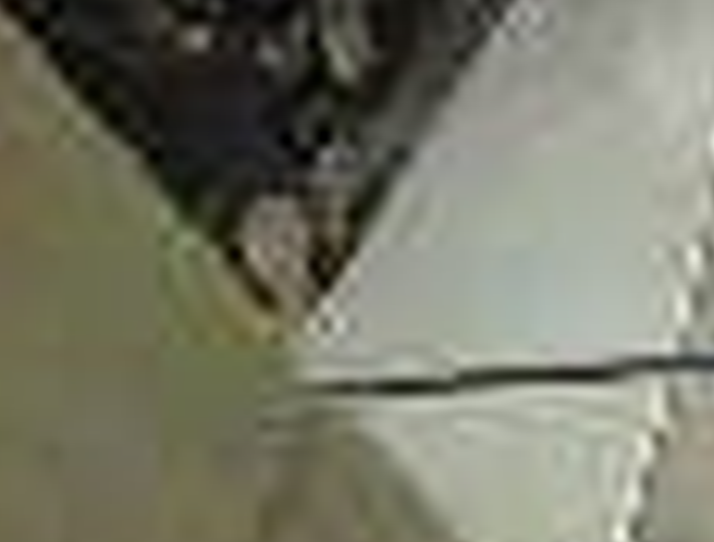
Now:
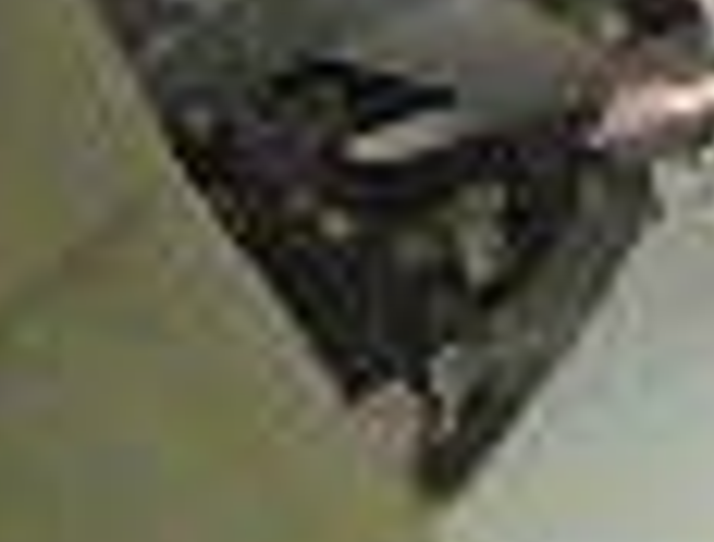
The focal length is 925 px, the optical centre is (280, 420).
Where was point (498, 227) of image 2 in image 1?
[361, 26]
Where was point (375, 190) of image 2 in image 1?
[229, 3]
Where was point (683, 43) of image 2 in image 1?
out of view
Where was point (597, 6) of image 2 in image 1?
out of view
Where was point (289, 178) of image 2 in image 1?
out of view
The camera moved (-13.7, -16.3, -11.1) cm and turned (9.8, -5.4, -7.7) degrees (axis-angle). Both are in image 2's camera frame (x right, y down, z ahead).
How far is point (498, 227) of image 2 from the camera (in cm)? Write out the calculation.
In image 1: (361, 26)
Lens distortion: too large to triangulate
Depth by eye ≈ 644.2 cm
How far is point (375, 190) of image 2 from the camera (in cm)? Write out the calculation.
In image 1: (229, 3)
Lens distortion: too large to triangulate
Depth by eye ≈ 646.3 cm
